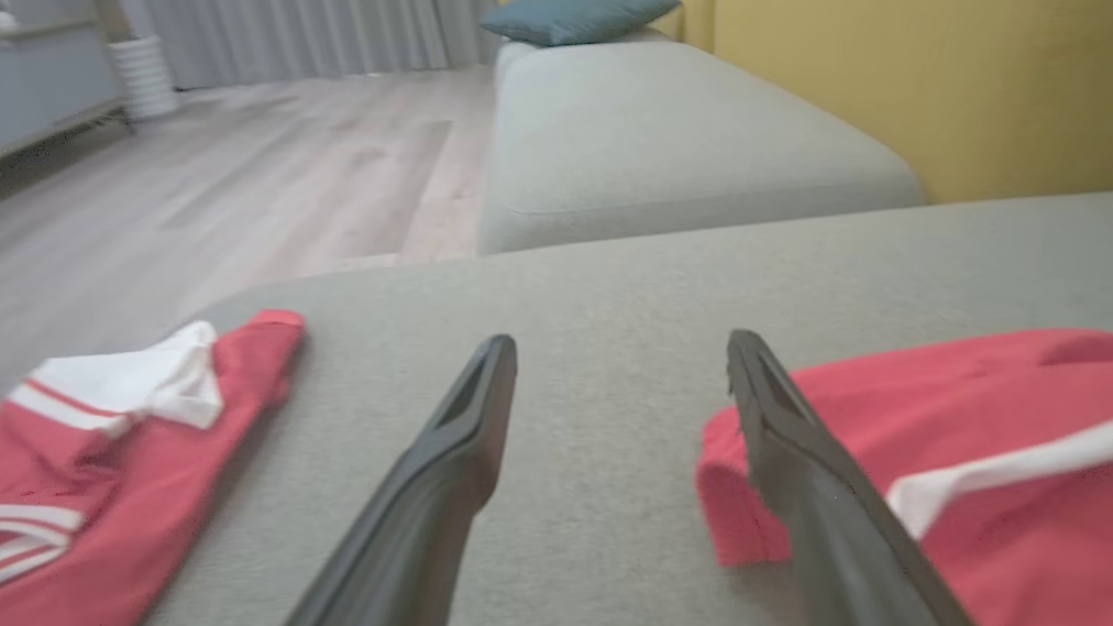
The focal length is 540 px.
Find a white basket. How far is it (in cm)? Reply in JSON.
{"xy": [138, 55], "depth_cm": 247.3}
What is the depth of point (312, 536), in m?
0.223
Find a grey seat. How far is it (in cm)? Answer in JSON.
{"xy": [597, 594], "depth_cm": 19.8}
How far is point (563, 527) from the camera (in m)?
0.220
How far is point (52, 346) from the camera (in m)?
1.003
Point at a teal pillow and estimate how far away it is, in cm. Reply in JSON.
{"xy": [592, 11], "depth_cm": 156.7}
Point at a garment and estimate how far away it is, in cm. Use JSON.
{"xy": [64, 506], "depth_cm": 20.2}
